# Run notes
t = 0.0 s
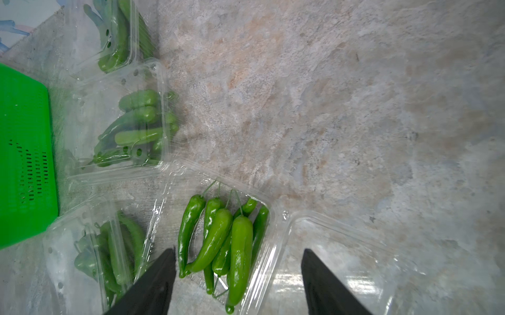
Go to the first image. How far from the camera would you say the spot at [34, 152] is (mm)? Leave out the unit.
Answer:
342
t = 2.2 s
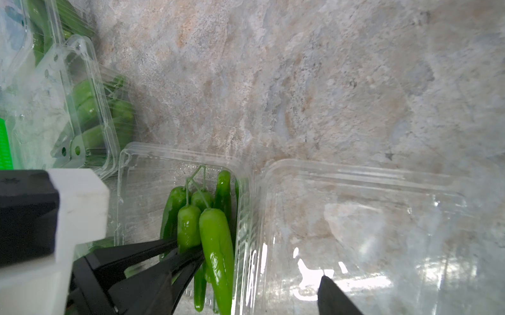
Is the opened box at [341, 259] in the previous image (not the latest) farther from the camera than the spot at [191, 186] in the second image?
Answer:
No.
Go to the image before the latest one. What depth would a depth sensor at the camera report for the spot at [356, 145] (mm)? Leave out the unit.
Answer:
186
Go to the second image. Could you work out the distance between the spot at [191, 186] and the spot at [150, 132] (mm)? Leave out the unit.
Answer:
84
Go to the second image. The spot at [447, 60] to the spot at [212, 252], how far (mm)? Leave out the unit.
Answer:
204
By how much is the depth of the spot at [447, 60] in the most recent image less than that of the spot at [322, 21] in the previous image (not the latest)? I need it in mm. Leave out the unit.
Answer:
66
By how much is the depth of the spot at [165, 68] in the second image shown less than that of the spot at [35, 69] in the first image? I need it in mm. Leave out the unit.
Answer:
194
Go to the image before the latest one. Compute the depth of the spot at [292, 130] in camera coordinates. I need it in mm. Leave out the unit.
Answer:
209
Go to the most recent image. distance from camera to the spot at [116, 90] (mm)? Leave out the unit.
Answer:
245
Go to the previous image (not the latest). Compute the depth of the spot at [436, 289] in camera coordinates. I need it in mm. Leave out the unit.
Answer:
158
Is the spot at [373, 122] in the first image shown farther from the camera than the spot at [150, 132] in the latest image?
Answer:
No.
